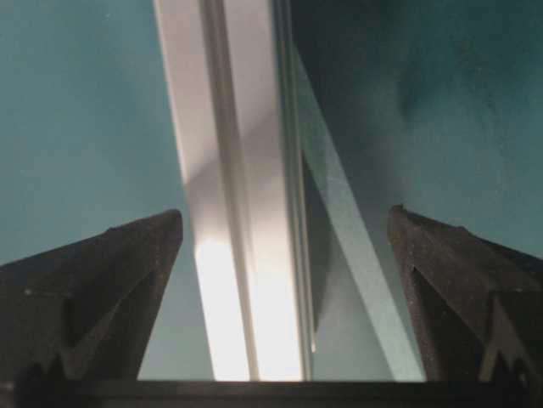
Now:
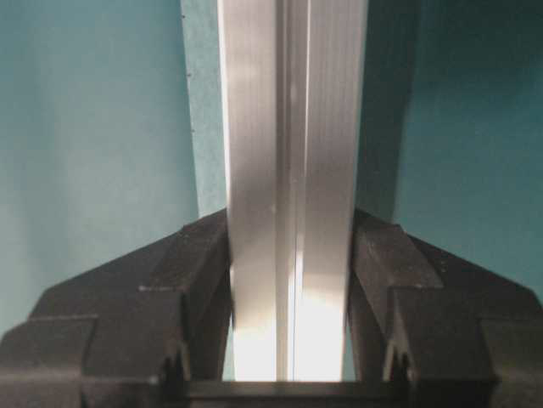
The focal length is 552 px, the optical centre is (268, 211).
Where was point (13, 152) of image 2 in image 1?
[128, 170]
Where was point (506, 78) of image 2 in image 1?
out of view
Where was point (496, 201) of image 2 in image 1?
out of view
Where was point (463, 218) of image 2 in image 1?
out of view
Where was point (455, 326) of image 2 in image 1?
on the gripper
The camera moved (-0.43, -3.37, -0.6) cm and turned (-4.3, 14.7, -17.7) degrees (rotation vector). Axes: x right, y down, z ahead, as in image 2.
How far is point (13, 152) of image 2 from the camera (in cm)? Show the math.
Same point in image 1: (128, 170)
Lens distortion: small
With the camera's turn undone = (128, 170) rotated by (4.3, -14.7, 17.7) degrees = (-8, 53)
Shift in y = 53 - 152 = -99 px
Pixels from centre = 53 - 211 = -158 px
Depth = (focal length * move down - pixels from centre * move ahead) / shift = (552 * (-3.37) - (-158) * (-0.6)) / (-99) = (-1860.24 - 94.8) / (-99) = -1955.04 / (-99) = 19.7 cm
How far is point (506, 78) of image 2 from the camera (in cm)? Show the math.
Same point in image 1: out of view, so can't triangulate
Estimated depth ~ 18.3 cm
